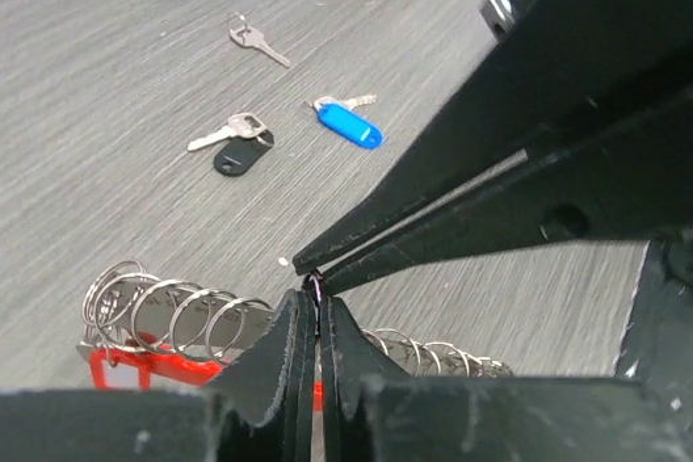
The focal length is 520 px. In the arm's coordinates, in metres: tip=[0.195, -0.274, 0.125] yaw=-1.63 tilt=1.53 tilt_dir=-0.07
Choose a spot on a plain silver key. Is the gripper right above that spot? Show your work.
Plain silver key: pixel (246, 37)
Going straight down, the gripper lands at: (316, 306)
Gap right in the picture ≈ -0.037 m
Gap up in the picture ≈ 0.282 m
Picture right, in the arm's axes = (cos(yaw), sin(yaw)) = (cos(-1.63), sin(-1.63)) = (-0.059, -0.998)
Picture up, in the arm's axes = (-sin(yaw), cos(yaw)) = (0.998, -0.059)
Move = gap right · picture right + gap up · picture up = -0.037 · (-0.059, -0.998) + 0.282 · (0.998, -0.059) = (0.284, 0.020) m
Goal = tip + move = (0.195, -0.274) + (0.284, 0.020) = (0.479, -0.254) m
Length of the move = √(0.284² + 0.020²) = 0.285 m
Lined up (within 0.02 m)? 0.285 ≥ 0.02, so no
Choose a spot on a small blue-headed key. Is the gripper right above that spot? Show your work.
Small blue-headed key: pixel (336, 116)
Going straight down, the gripper lands at: (316, 306)
Gap right in the picture ≈ 0.032 m
Gap up in the picture ≈ 0.210 m
Picture right, in the arm's axes = (cos(yaw), sin(yaw)) = (cos(-1.63), sin(-1.63)) = (-0.059, -0.998)
Picture up, in the arm's axes = (-sin(yaw), cos(yaw)) = (0.998, -0.059)
Move = gap right · picture right + gap up · picture up = 0.032 · (-0.059, -0.998) + 0.210 · (0.998, -0.059) = (0.208, -0.044) m
Goal = tip + move = (0.195, -0.274) + (0.208, -0.044) = (0.403, -0.318) m
Length of the move = √(0.208² + (-0.044)²) = 0.213 m
Lined up (within 0.02 m)? 0.213 ≥ 0.02, so no
